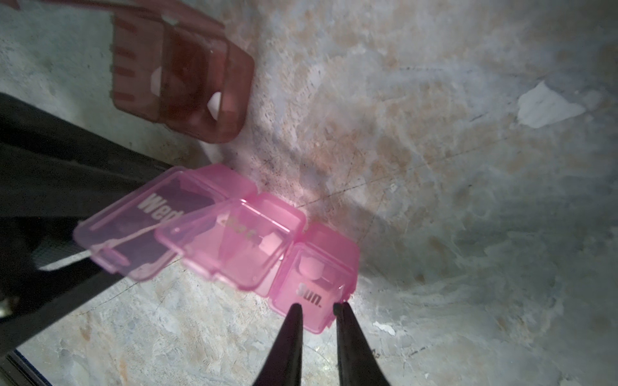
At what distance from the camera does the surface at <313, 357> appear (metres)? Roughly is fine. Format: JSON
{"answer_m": 0.13}
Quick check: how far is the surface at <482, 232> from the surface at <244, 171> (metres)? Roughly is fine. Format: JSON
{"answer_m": 0.11}
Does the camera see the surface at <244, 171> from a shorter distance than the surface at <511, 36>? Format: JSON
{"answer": false}
